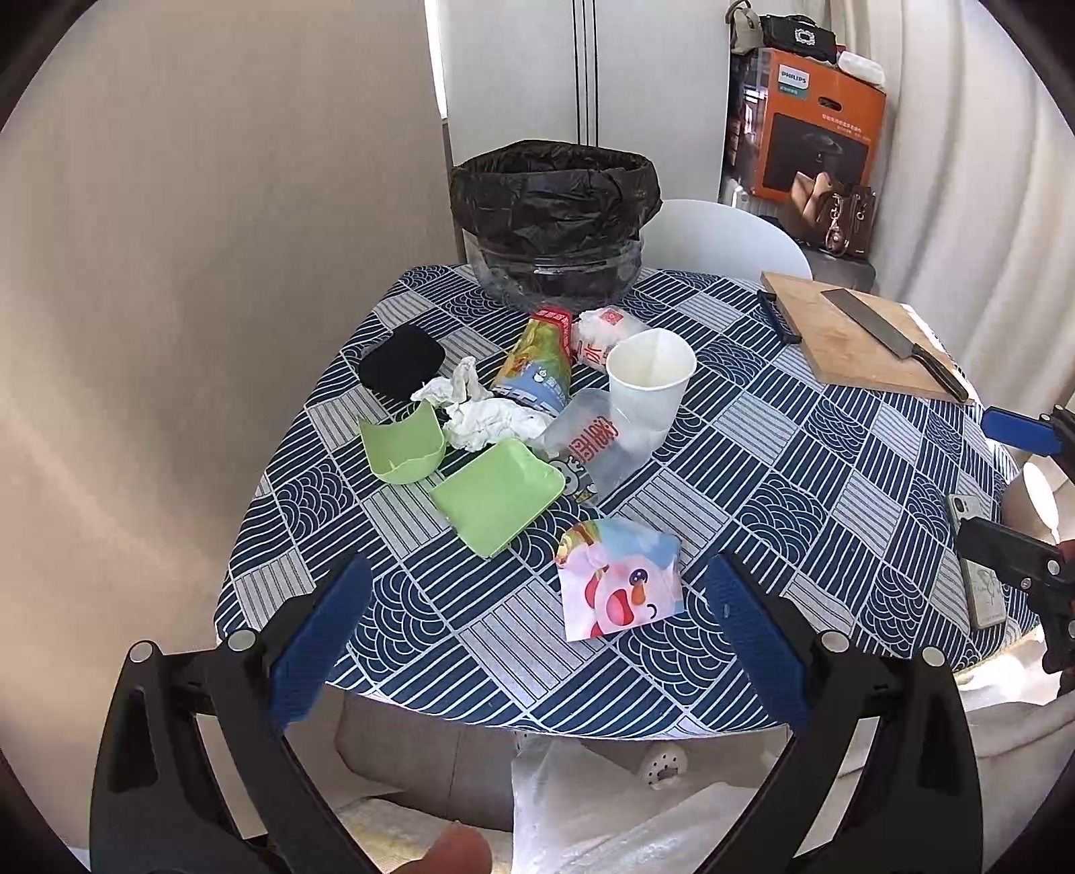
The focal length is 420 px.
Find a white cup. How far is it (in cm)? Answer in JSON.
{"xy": [651, 365], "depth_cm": 33.7}
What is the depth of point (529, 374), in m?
0.379
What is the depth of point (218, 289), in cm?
42.7
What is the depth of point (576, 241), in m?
0.391
